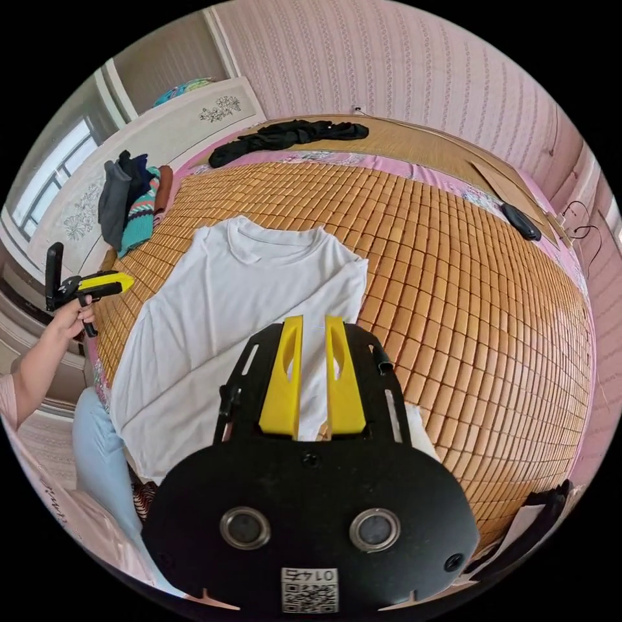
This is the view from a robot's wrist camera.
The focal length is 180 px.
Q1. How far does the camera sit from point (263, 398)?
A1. 2.6 in

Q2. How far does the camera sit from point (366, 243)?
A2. 10.7 in

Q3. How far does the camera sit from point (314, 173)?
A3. 15.1 in

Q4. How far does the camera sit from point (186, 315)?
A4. 10.6 in

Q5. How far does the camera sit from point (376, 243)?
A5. 10.6 in

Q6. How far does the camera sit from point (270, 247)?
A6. 11.7 in

